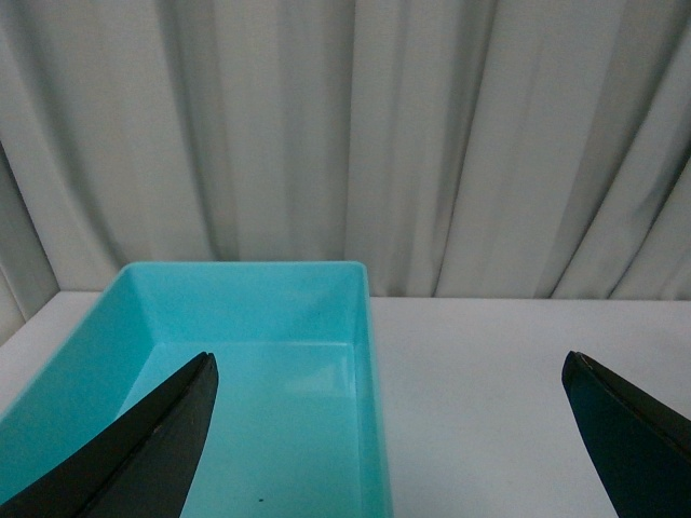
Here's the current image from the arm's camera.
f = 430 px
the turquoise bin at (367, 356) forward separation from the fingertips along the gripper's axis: 17.4 cm.
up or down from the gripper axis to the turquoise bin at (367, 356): Down.
